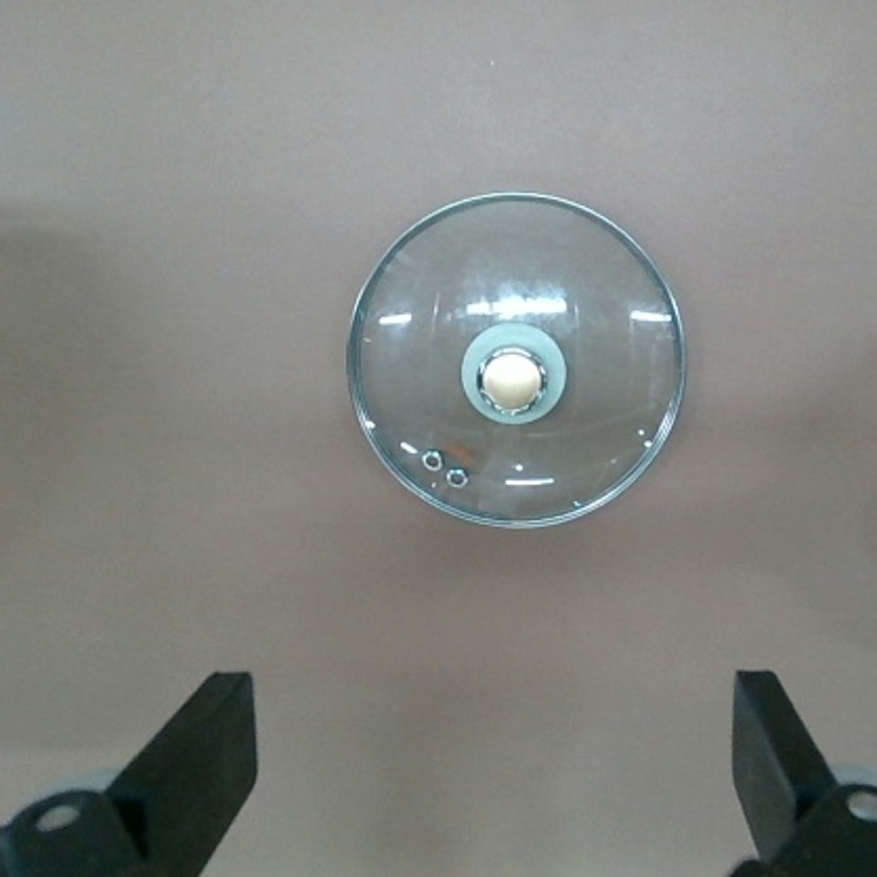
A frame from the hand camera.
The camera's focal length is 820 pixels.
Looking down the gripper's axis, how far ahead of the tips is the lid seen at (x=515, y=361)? roughly 36.6 cm
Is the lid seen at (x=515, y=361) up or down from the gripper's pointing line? up
